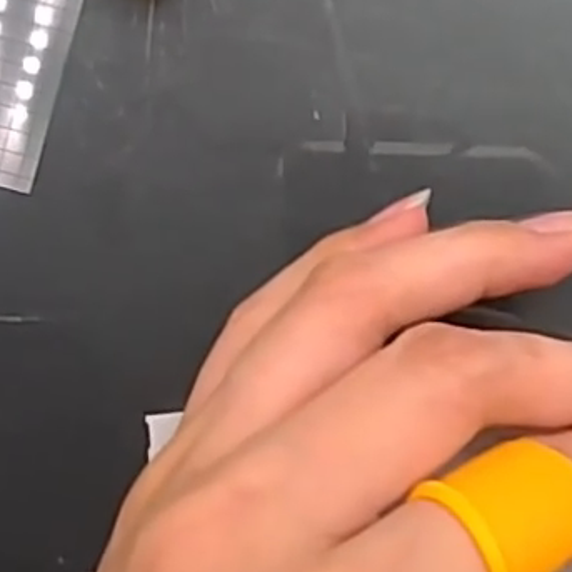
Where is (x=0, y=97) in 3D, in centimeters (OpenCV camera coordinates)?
(-76.0, -50.3, 240.6)

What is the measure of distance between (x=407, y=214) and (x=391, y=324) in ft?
0.077

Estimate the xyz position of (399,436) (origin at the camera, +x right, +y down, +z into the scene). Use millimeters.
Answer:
(15, 20, 131)

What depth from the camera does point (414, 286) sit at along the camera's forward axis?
0.145 m

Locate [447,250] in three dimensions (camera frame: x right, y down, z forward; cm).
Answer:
(2.6, -0.6, 14.8)

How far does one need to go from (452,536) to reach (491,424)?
0.065 ft

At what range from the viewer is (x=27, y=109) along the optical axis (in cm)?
240.9

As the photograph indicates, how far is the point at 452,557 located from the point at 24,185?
7.934 feet

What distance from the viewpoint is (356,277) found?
0.142 meters

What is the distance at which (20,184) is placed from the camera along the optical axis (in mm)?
2407

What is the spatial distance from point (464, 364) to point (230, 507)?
0.038 metres

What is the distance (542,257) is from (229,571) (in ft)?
0.236

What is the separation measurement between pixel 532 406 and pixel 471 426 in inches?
0.45

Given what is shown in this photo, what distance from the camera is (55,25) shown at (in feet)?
7.514

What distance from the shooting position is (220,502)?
0.125 metres

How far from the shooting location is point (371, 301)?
143mm

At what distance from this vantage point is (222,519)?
0.124 meters

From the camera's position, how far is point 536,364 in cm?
13.9
